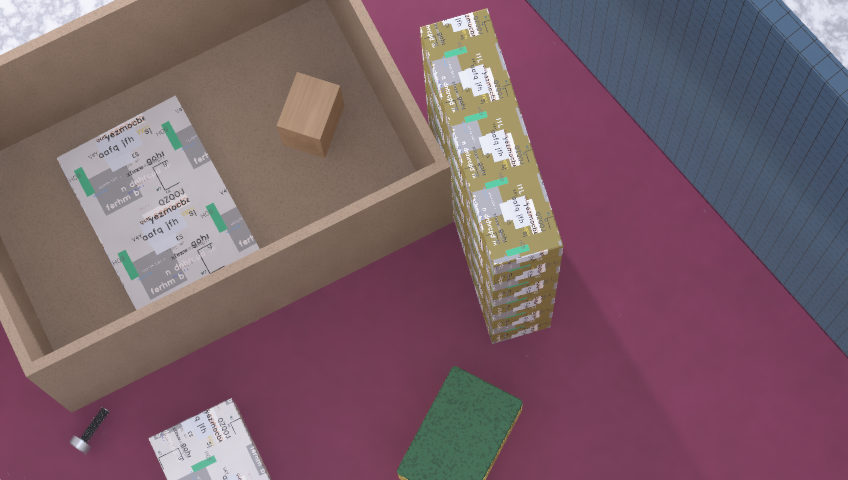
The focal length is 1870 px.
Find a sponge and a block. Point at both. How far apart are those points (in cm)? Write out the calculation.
Sponge: pixel (461, 431), depth ≈ 160.4 cm
Block: pixel (310, 115), depth ≈ 165.9 cm
Difference across the image ≈ 30.5 cm
Depth difference = 165.9 - 160.4 = 5.5 cm
Straight-line distance = √(difference across the image² + depth difference²) = √(30.5² + 5.5²) = 31.0 cm
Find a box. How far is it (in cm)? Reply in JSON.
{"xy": [491, 176], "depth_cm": 140.2}
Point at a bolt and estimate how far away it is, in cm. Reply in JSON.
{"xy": [88, 432], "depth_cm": 163.7}
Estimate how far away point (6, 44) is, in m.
2.59
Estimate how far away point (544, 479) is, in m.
1.63
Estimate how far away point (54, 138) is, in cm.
171.9
